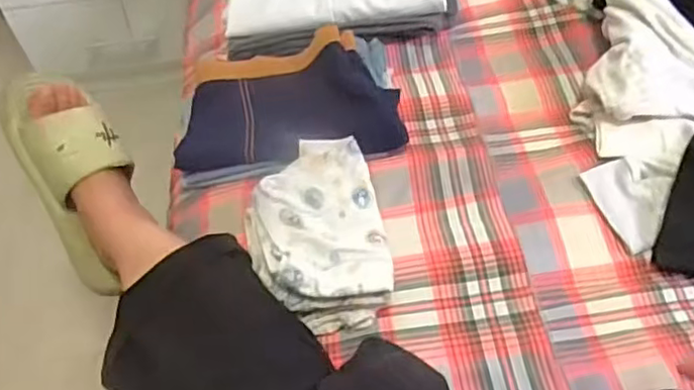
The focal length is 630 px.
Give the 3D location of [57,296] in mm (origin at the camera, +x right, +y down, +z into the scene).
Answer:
(-523, 183, 1139)

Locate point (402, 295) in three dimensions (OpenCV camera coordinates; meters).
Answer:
(0.048, 0.086, 0.542)

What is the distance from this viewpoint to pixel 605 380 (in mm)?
483

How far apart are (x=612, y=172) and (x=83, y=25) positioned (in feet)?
3.592

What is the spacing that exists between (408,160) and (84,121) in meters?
0.341

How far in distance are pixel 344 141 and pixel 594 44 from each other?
336mm

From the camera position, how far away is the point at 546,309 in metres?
0.525

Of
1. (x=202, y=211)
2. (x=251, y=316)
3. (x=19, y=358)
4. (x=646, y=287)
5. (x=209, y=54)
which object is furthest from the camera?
(x=19, y=358)

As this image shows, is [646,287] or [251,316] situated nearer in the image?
[251,316]

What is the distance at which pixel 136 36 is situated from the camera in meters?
1.306

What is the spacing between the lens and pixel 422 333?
52.1 cm

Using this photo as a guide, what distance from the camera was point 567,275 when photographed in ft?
1.780

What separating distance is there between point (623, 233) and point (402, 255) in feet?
0.643

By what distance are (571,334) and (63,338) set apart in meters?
0.908

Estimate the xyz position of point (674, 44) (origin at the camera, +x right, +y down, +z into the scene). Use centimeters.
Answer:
(32.8, -15.0, 63.1)

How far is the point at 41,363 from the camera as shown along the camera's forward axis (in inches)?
41.74

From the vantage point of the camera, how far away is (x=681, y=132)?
0.589 meters

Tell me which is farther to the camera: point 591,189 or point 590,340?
point 591,189

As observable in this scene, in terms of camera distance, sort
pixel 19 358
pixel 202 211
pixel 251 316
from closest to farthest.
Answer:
pixel 251 316 < pixel 202 211 < pixel 19 358

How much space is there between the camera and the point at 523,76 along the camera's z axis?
705 millimetres

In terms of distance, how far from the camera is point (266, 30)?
2.457ft

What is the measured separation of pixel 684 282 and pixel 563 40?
0.331m

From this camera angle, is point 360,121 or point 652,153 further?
point 360,121
